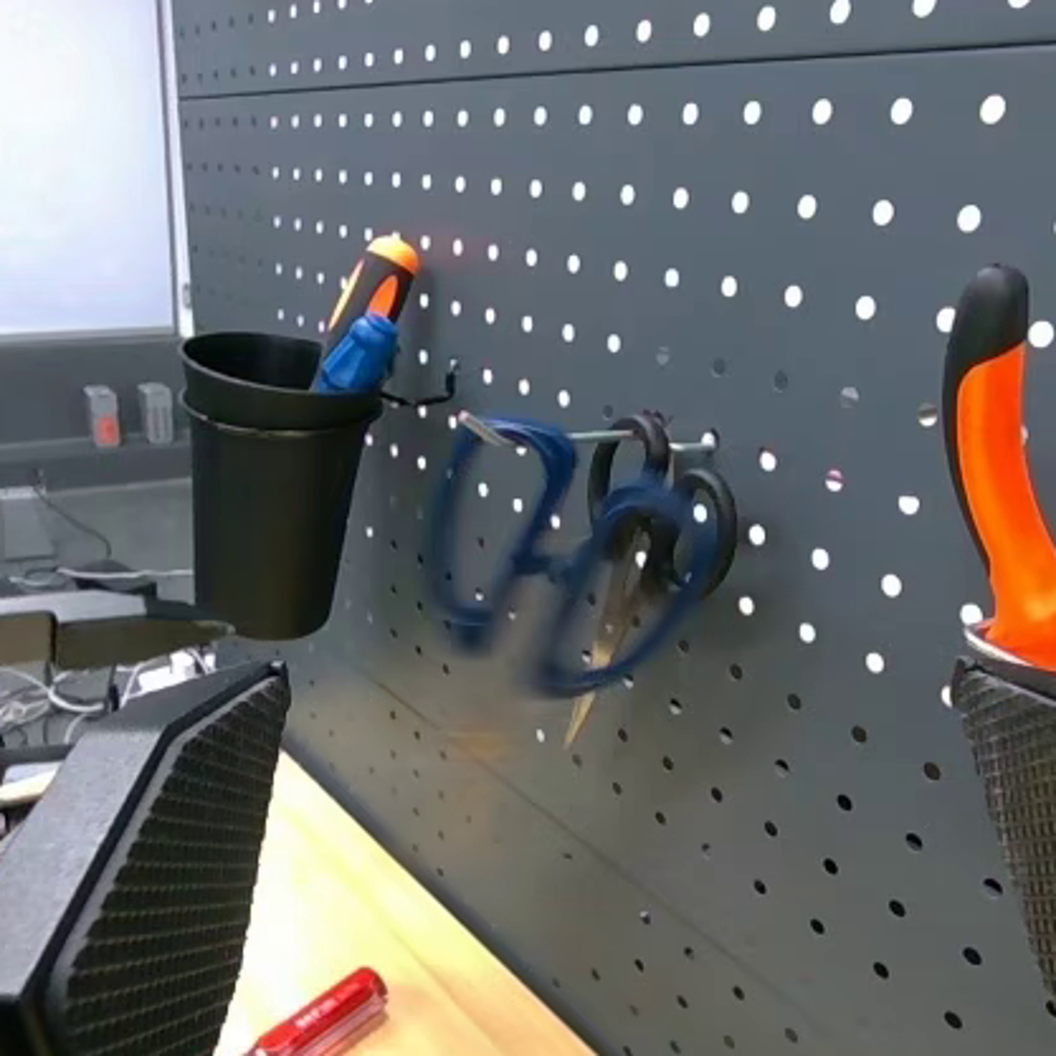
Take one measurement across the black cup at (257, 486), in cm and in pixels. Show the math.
Actual span ≈ 6.7 cm
Opposite edges: (193, 486), (353, 486)
Span in the image = 353 - 193 = 160 px
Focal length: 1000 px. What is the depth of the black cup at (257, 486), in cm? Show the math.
Depth = focal length · actual span / span in the image = 1000 · 6.7 / 160 = 41.9 cm
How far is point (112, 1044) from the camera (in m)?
0.065
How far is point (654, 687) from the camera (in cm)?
36.4
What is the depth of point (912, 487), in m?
0.262
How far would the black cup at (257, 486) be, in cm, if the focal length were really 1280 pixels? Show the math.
Depth = focal length · actual span / span in the image = 1280 · 6.7 / 160 = 53.6 cm
